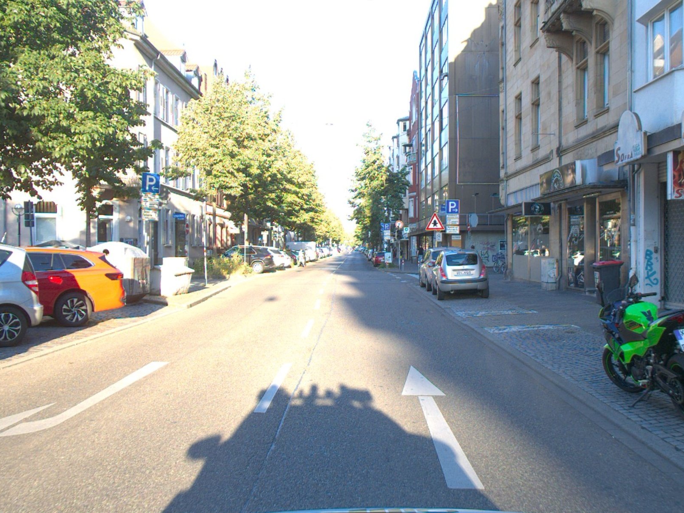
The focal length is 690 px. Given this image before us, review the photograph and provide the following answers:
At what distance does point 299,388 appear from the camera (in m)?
7.91

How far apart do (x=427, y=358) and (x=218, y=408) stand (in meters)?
4.08

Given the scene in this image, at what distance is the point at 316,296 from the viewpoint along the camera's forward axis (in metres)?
23.4

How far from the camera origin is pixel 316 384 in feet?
26.8

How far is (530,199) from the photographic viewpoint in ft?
89.2

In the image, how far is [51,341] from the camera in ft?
38.0

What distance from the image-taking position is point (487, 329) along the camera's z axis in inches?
539

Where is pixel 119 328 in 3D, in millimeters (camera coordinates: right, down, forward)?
(-4461, 1378, 14006)

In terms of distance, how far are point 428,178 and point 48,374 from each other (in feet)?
200

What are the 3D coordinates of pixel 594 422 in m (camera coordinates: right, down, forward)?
(2.35, 1.47, 6.34)

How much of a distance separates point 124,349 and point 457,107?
1733 inches

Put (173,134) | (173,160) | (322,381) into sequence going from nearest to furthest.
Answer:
(322,381), (173,160), (173,134)

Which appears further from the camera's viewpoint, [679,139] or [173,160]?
[173,160]

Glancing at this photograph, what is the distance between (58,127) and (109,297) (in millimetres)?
3483

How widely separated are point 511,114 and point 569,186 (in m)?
12.2

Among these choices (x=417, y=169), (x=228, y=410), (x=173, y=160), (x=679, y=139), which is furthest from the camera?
(x=417, y=169)

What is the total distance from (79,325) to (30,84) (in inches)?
181

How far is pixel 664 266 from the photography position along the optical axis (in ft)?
54.2

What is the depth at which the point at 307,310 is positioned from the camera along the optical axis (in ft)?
58.6

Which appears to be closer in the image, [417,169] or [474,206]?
[474,206]

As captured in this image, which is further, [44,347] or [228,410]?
[44,347]

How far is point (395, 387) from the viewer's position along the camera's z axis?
800cm

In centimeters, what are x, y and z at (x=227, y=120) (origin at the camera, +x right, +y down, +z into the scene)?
(-657, -744, 3978)
